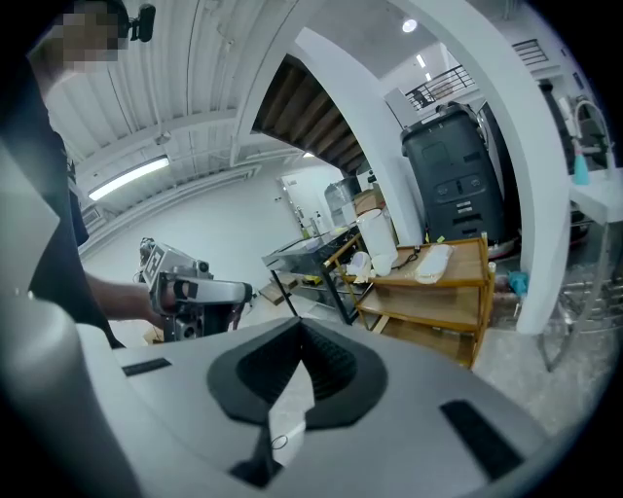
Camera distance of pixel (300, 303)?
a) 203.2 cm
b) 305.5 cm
a)
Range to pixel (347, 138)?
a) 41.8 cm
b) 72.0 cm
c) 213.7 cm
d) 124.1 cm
c)
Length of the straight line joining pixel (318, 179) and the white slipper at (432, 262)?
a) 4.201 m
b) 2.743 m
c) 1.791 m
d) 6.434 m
a)
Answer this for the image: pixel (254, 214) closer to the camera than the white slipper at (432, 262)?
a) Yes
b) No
b)
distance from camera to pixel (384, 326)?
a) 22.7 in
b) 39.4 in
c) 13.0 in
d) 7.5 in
b)
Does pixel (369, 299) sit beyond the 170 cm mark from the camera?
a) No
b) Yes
a)
